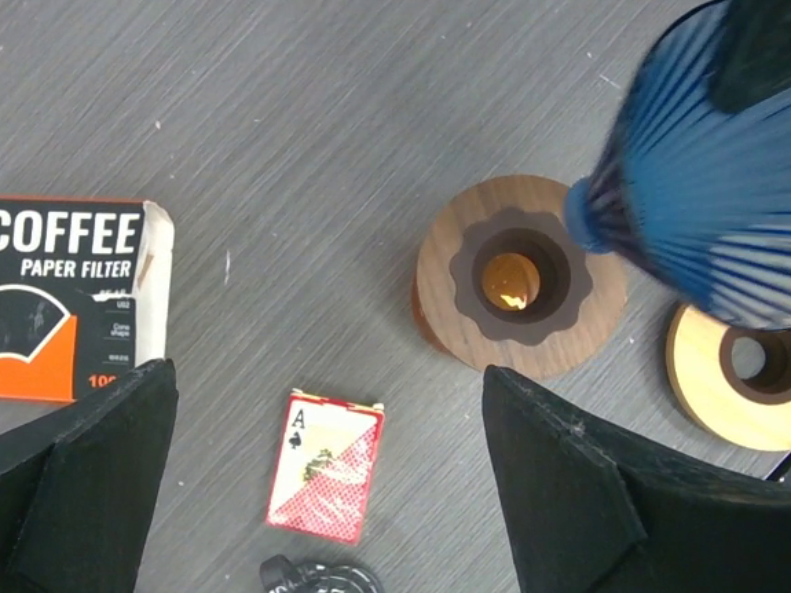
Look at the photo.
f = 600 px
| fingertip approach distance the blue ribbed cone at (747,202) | 5.9 cm |
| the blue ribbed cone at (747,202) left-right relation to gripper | right |
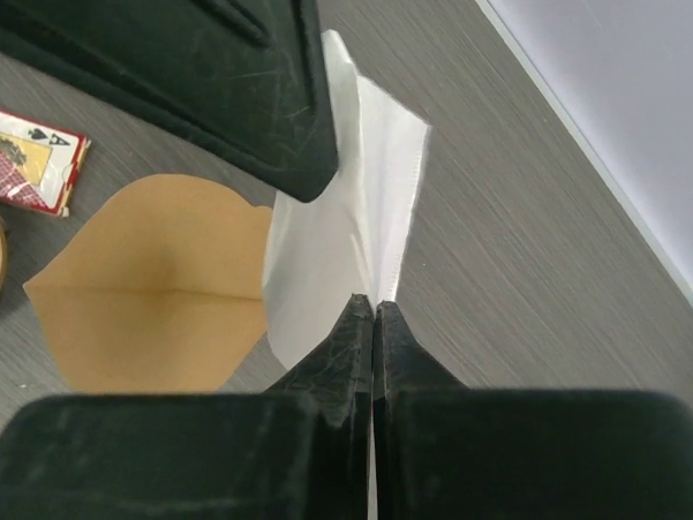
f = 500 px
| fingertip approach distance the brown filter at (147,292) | 7.8 cm |
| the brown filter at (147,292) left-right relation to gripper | left |
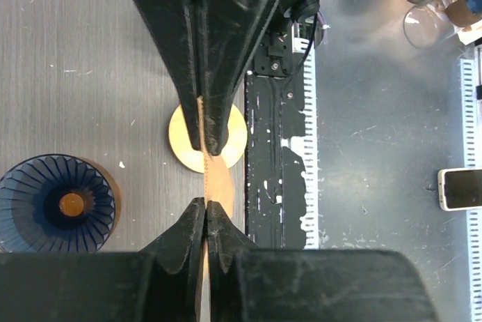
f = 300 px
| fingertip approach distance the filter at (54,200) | 8.8 cm |
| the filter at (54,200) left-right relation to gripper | left |
